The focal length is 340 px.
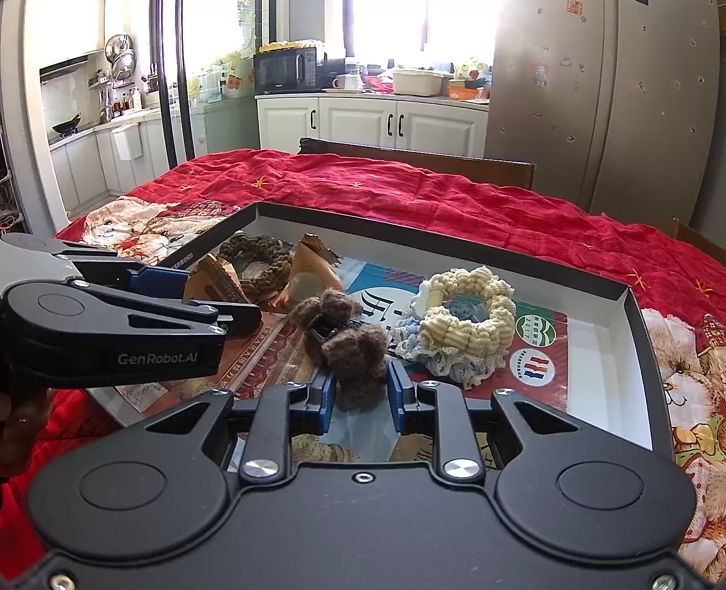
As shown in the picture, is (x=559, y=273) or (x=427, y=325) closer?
(x=427, y=325)

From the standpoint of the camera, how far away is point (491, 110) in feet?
3.375

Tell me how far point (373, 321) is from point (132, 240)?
30.1 centimetres

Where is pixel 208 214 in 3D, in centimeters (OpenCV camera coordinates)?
(-18.1, -9.3, 36.4)

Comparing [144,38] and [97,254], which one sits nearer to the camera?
[97,254]

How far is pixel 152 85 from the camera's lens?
98.42 inches

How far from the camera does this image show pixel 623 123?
812 millimetres

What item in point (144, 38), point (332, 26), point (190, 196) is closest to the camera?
point (190, 196)

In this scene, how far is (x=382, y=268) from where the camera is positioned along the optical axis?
0.260 metres

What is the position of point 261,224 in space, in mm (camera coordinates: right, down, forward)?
(-92, -63, 296)

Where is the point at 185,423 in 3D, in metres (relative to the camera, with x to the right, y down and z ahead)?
(-0.044, 0.033, 0.073)

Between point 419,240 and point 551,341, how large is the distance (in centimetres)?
11.9

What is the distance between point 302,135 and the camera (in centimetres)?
178.4

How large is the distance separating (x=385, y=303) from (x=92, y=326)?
0.181 metres

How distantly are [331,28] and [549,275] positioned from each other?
2231 mm

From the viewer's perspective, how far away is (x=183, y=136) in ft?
4.997

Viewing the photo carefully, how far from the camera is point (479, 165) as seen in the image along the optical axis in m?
0.551

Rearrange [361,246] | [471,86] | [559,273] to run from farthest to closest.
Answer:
[471,86] → [361,246] → [559,273]

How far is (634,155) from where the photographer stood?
0.848m

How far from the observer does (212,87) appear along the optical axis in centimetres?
165.7

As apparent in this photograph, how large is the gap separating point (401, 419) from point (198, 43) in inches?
85.99

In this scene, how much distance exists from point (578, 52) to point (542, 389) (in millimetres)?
1212
